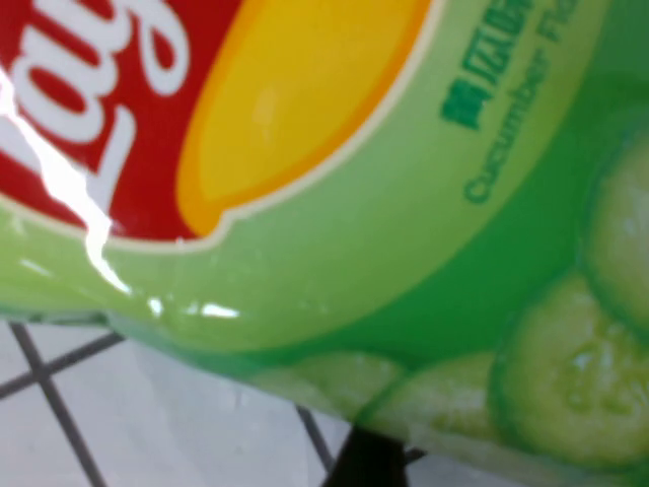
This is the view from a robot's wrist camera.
Report the point-to-point distance between the point at (88, 392) and the point at (141, 375). Give it in cm. Round it.
Answer:
1cm or so.
Tell me the distance between the point at (310, 450) and the point at (23, 431). Give it in cm. Round it.
Answer:
~5cm
Straight-line distance, the point at (289, 426) to the point at (90, 334)? Give it in cm. Round it.
Answer:
roughly 4cm
how far away is the point at (90, 334) from the camera in this shot
Give it in cm. Round it.
Answer:
Approximately 12cm.
Guess how far the point at (241, 406) is from the lens. Give it in cm. Round it.
Answer:
Roughly 12cm from the viewpoint.
